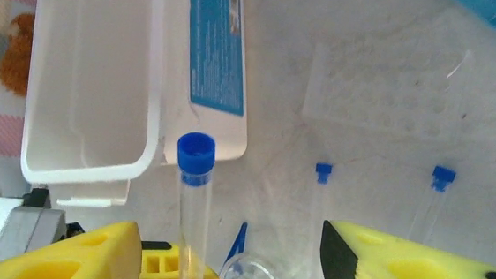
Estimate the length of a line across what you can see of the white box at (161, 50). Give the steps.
Real size ≈ 26.2 cm
Opposite edges: (33, 50), (244, 50)
Apparent size = 244 − 33 = 211 px
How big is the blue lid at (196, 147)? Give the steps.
Real size ≈ 1.7 cm
Opposite edges: (196, 132), (196, 174)
Apparent size = 174 − 132 = 42 px
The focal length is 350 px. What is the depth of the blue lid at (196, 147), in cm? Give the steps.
Depth = focal length × real size / apparent size = 350 × 1.7 / 42 = 14.2 cm
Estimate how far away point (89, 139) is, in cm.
46.2
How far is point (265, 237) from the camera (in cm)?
38.9
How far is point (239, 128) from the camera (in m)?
0.402
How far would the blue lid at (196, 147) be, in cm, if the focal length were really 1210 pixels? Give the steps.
Depth = focal length × real size / apparent size = 1210 × 1.7 / 42 = 49.0 cm
